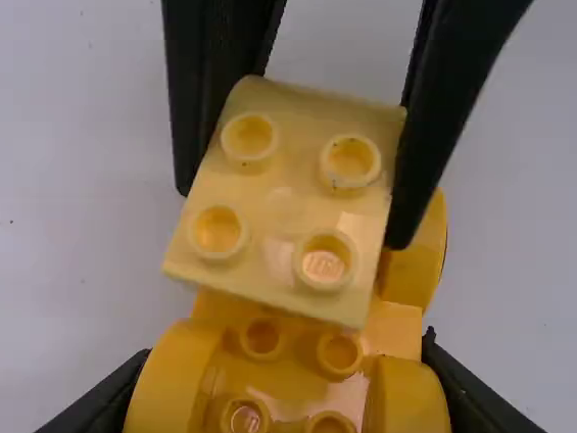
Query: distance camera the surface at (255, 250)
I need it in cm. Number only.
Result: 6
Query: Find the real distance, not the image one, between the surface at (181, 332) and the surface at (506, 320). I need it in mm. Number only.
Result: 90
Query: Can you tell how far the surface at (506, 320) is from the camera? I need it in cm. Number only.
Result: 11
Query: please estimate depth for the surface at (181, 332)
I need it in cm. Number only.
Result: 8
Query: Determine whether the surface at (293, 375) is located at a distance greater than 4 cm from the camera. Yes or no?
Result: Yes.
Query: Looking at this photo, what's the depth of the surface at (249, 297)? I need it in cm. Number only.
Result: 6
